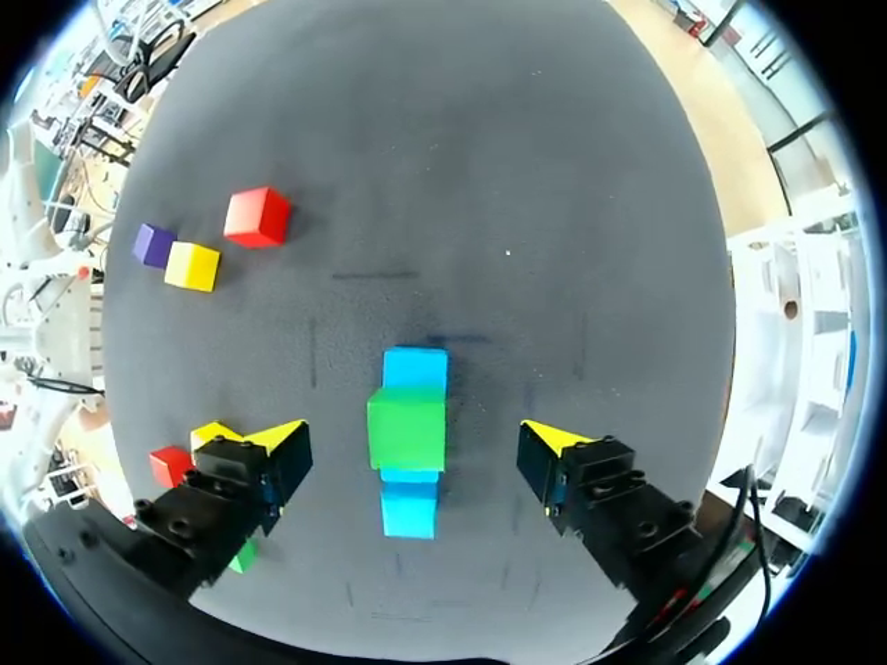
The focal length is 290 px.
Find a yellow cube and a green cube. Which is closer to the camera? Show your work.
Yellow cube: at (191, 266), depth ≈ 14.9 cm
Green cube: at (405, 416), depth ≈ 10.7 cm
Comparison: 10.7 < 14.9
Closer to the camera: green cube
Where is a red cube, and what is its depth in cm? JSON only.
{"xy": [257, 211], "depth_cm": 14.3}
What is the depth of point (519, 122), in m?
0.16
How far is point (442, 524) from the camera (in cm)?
16.4
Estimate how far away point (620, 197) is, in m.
0.16
